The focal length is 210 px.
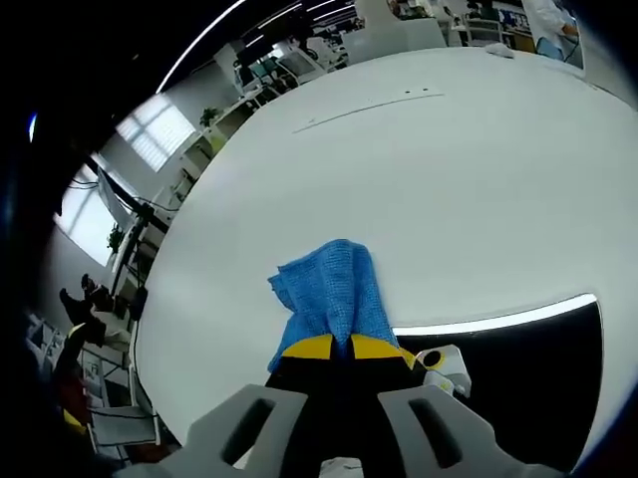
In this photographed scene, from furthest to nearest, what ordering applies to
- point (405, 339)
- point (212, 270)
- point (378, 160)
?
point (212, 270)
point (378, 160)
point (405, 339)

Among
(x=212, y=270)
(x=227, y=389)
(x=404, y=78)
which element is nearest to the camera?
(x=227, y=389)

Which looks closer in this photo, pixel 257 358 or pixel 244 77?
pixel 257 358

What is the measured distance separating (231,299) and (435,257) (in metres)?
0.204

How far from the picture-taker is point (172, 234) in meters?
0.460

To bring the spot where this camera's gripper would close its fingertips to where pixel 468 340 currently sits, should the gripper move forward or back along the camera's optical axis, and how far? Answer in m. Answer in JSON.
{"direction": "back", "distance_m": 0.034}

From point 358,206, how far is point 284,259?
0.088 metres

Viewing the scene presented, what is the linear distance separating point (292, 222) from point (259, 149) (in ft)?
0.993

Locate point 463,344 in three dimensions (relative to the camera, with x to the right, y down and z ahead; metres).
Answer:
(0.076, 0.059, 0.093)

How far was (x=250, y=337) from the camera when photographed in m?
0.169

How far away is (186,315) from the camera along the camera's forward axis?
0.233m

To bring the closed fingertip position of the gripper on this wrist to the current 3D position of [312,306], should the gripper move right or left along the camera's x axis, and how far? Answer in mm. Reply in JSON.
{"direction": "left", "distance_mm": 22}

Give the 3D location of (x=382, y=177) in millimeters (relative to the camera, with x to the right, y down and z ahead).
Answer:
(52, -66, 203)

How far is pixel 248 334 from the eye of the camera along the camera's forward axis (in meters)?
0.172

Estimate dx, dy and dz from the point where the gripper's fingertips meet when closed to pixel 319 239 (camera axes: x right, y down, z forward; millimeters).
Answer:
(-22, -58, 67)

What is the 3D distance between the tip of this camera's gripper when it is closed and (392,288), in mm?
41

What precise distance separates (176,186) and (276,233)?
519.2 cm

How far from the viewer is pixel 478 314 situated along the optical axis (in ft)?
0.335

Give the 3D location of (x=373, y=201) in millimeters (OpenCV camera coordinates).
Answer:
(39, -38, 191)

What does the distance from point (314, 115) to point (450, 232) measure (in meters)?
0.398

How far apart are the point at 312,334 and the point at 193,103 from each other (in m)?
6.005

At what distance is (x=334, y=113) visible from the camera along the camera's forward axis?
0.358m

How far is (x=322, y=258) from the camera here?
0.123 metres

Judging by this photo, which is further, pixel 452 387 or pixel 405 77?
pixel 405 77

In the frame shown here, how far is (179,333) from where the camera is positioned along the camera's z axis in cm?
22.1

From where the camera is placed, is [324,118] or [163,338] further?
[324,118]

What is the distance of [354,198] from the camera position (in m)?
0.204
